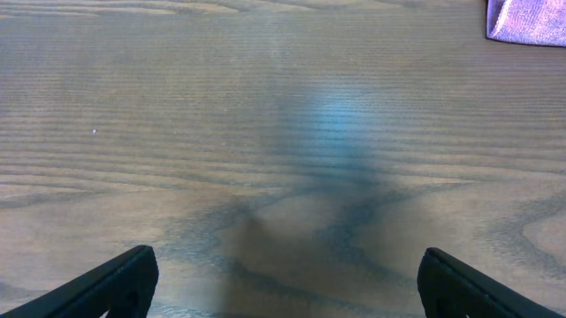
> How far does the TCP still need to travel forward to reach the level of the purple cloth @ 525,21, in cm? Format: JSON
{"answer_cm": 19.7}
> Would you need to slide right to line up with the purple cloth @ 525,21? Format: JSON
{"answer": true}
